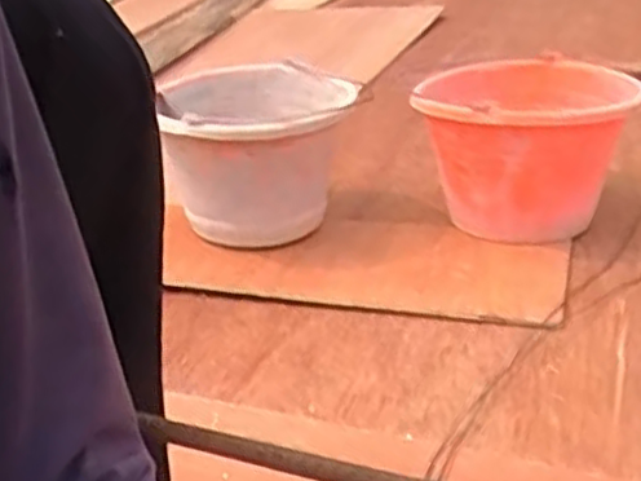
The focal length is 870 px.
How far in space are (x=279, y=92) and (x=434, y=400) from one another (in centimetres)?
54.1

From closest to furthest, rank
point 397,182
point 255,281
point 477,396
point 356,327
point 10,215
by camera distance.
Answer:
point 10,215, point 477,396, point 356,327, point 255,281, point 397,182

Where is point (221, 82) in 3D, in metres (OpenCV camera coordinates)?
(-0.139, -0.223, 1.218)

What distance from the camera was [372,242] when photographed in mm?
1069

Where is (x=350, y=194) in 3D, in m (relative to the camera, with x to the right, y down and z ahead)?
(0.043, -0.065, 1.243)

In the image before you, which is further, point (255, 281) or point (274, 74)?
point (274, 74)

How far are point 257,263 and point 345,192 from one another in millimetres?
265

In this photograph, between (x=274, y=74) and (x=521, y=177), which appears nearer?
(x=521, y=177)

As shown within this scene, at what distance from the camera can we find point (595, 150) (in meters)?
0.958

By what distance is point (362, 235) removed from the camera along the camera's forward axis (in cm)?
108.7

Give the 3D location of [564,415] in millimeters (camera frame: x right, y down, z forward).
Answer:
(207, 149, 751)

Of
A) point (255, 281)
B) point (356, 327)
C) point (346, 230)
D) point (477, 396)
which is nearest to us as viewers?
point (477, 396)

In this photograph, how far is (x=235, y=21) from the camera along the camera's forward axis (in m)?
2.419

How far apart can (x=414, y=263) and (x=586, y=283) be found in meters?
0.190

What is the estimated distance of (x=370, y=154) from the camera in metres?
1.389

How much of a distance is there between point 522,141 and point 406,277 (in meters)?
0.194

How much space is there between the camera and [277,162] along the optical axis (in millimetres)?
1041

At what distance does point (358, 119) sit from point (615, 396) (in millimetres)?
798

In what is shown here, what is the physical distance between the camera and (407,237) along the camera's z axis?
42.10 inches

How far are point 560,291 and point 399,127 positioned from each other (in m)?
0.567

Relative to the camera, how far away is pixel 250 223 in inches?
40.66

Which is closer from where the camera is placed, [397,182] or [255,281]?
[255,281]

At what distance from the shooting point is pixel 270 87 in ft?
3.868
